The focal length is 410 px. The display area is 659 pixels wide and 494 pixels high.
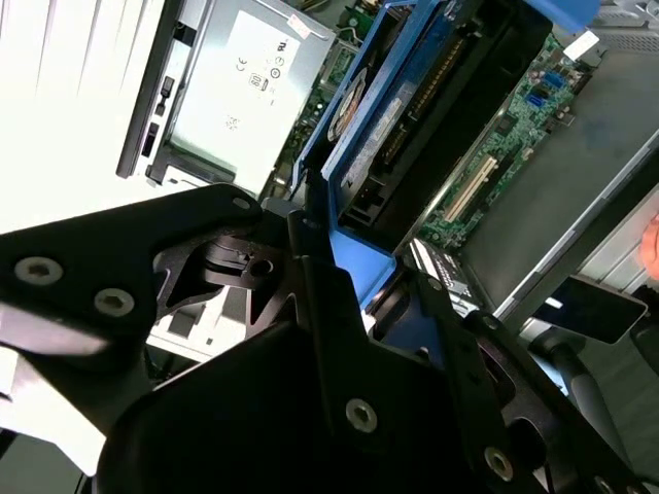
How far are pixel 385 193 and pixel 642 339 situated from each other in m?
0.90

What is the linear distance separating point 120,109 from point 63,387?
0.26 metres

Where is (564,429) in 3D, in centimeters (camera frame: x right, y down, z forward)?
(5.4, 4.3, 9.3)

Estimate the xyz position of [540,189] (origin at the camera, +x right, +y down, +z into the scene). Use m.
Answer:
(0.211, -0.055, 0.402)

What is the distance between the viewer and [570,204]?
0.34 metres

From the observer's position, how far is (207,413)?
6.0 cm

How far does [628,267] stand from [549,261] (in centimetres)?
30.1

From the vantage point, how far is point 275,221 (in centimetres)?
11.5

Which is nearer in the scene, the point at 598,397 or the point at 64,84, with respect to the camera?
the point at 64,84

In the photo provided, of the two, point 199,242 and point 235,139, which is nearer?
point 199,242

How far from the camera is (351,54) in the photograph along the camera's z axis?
398 millimetres

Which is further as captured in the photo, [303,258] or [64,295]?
[303,258]

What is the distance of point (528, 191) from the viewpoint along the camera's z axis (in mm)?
420

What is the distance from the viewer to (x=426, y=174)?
12.6 cm

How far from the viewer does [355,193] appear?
133mm

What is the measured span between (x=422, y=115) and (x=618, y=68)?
37.9cm

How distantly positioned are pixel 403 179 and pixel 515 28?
0.165 ft

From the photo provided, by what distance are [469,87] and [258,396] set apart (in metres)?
0.10

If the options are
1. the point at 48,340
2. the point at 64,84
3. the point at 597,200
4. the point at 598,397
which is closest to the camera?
the point at 48,340

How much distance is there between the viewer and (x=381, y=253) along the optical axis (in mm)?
131

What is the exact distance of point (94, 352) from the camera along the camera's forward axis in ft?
0.20

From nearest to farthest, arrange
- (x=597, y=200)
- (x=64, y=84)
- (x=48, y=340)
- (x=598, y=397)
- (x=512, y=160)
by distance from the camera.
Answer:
(x=48, y=340)
(x=64, y=84)
(x=597, y=200)
(x=512, y=160)
(x=598, y=397)

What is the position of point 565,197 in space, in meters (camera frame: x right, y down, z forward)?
(0.209, -0.042, 0.355)
